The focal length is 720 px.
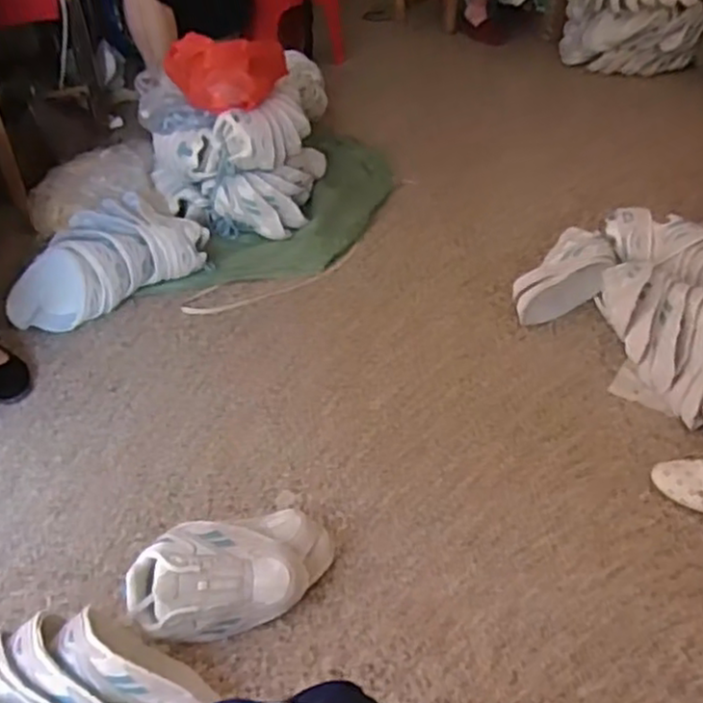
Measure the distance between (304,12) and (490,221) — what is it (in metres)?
1.004

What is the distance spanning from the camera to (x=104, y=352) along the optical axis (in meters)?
1.358

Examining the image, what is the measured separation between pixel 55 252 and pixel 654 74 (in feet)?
6.427

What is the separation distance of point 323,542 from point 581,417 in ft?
1.670

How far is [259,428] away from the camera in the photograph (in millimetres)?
1221

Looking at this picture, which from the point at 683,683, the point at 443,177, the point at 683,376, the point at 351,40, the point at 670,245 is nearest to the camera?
the point at 683,683

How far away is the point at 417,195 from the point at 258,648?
3.833ft

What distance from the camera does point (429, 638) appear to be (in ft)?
3.076

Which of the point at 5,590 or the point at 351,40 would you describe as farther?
the point at 351,40

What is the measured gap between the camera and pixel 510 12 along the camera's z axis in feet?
8.466

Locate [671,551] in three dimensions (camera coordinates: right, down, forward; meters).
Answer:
(0.460, 0.287, 1.032)

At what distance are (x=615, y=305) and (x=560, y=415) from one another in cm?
25.0

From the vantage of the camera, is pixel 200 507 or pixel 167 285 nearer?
pixel 200 507

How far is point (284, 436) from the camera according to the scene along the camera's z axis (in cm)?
120.8

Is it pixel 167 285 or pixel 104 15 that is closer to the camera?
pixel 167 285

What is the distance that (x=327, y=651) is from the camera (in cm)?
93.1

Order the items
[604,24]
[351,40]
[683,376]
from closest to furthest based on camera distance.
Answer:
[683,376] < [604,24] < [351,40]

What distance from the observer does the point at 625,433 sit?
1190mm

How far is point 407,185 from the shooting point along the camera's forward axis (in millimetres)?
1792

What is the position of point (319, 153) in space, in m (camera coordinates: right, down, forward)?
(-0.081, -0.497, 1.805)

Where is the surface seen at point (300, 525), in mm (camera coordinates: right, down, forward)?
(-70, 242, 999)

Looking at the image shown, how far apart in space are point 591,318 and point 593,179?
606 millimetres

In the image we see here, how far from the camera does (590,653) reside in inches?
36.09
